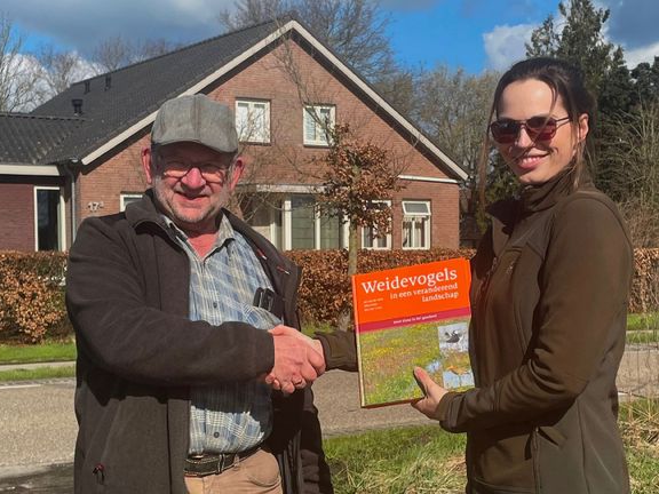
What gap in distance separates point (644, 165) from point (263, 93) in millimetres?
12773

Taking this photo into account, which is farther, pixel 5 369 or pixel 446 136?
pixel 446 136

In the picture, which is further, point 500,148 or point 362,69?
point 362,69

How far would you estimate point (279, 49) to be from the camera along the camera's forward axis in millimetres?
24371

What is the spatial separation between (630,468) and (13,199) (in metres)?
20.1

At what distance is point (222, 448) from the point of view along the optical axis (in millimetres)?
2637

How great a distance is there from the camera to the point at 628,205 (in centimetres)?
2119

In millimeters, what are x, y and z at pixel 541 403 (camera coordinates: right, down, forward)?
(548, 404, 2101)

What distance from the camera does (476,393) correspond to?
2.26 m

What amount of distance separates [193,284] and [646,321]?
19.9ft

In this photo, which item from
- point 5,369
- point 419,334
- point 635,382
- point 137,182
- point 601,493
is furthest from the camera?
point 137,182

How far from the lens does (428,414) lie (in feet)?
8.13

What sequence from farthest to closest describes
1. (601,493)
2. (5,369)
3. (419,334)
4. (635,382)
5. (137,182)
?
1. (137,182)
2. (5,369)
3. (635,382)
4. (419,334)
5. (601,493)

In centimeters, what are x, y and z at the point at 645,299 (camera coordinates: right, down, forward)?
(287, 47, 733)

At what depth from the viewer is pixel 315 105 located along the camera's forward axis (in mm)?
24042

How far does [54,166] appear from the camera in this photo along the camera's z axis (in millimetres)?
22478

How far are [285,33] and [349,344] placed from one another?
22.2 m

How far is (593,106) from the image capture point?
2.38m

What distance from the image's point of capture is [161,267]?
8.36ft

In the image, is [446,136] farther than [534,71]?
Yes

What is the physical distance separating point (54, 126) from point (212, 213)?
80.6 feet

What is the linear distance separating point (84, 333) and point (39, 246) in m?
21.7

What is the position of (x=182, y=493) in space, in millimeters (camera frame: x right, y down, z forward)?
(-433, 728, 2446)
